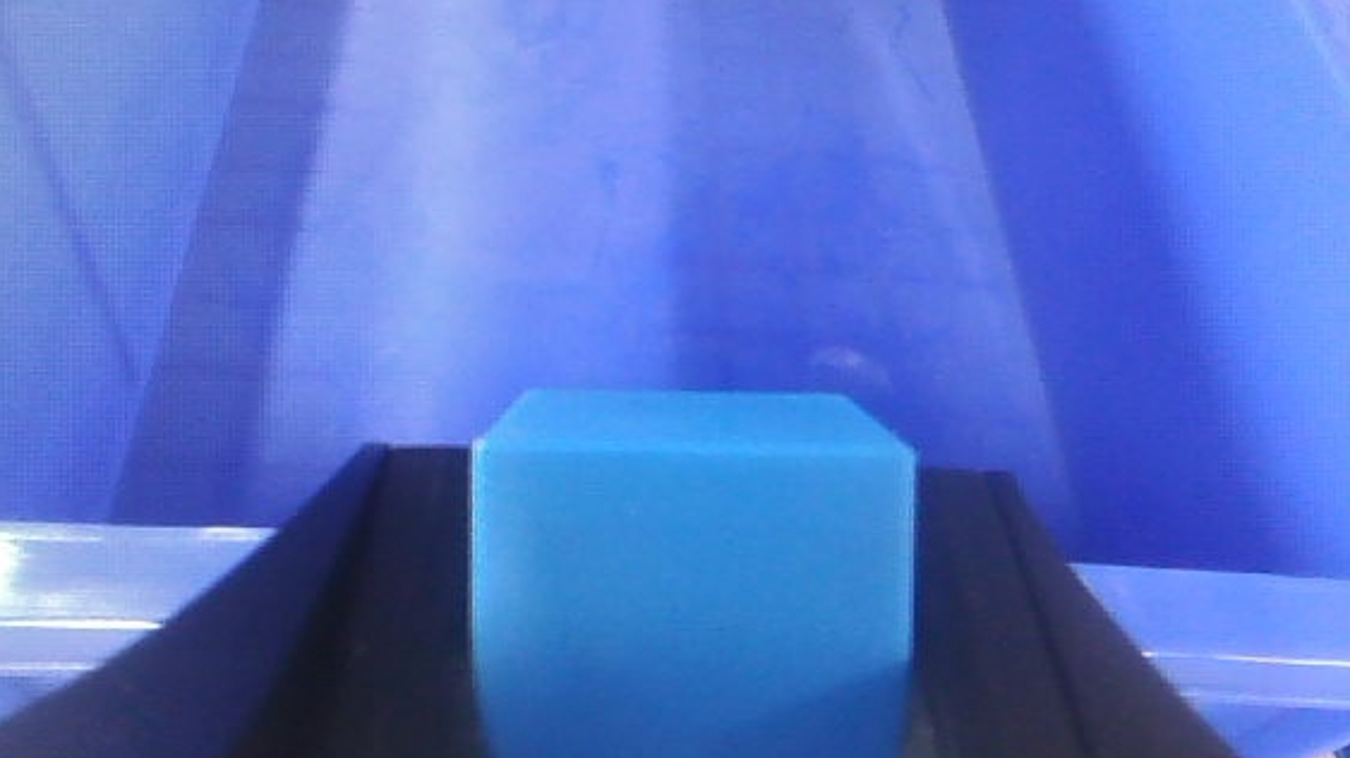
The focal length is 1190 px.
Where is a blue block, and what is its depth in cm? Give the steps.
Position in the image: (694, 557)
Edge pixels: (475, 631), (909, 634)
Size in the image = √((909 - 475)² + (634 - 631)²) = 434 px
Actual size ≈ 3.3 cm
Depth = focal length · actual size / size in the image = 1190 · 3.3 / 434 = 9.0 cm
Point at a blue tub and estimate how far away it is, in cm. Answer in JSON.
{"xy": [380, 101], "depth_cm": 47.4}
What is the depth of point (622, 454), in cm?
8.7
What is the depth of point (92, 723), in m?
0.070
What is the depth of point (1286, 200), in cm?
31.9
